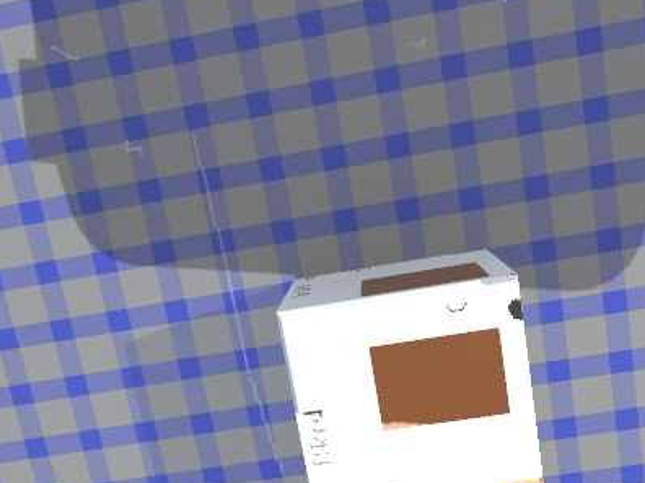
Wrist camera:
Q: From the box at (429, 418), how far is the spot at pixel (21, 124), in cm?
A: Around 11.2 cm, point to point.
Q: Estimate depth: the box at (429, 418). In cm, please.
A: 12.5 cm, roughly.
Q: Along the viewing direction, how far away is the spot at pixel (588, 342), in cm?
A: That's 15.7 cm.
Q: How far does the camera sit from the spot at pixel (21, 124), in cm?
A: I'd say 15.9 cm.
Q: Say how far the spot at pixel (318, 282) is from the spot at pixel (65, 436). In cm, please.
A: ~7.7 cm
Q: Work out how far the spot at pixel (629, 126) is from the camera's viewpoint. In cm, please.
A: Approximately 15.0 cm.
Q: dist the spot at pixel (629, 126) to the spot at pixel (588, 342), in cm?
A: That's roughly 4.9 cm.
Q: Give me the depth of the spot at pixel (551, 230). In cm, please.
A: The depth is 15.4 cm.
